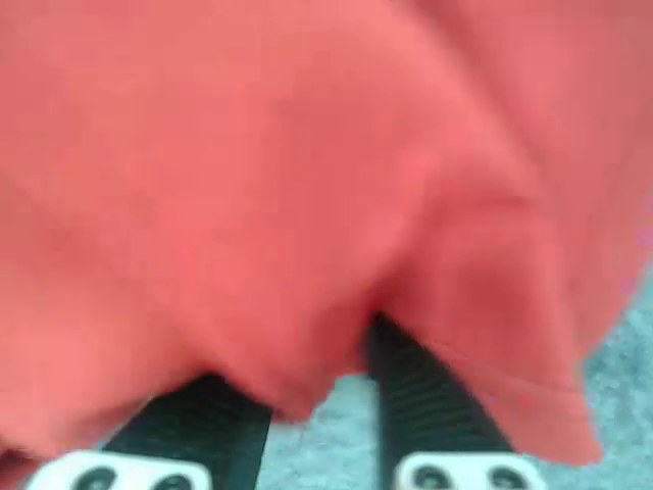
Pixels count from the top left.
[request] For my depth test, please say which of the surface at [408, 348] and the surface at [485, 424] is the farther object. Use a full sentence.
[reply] Of the surface at [408, 348] and the surface at [485, 424], the one with the larger depth is the surface at [408, 348].
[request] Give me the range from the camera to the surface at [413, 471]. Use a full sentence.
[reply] From where the picture was taken, the surface at [413, 471] is about 0.076 m away.
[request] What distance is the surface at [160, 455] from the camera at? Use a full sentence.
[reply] The camera is separated from the surface at [160, 455] by 0.079 m.
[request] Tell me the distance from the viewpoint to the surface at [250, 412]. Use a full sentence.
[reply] The distance between the lens and the surface at [250, 412] is 0.094 m.
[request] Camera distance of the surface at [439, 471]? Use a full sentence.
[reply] Along the camera's viewing axis, the surface at [439, 471] is 0.076 m out.
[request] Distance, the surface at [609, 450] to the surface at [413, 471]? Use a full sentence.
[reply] As the crow flies, the surface at [609, 450] to the surface at [413, 471] is 0.098 m.
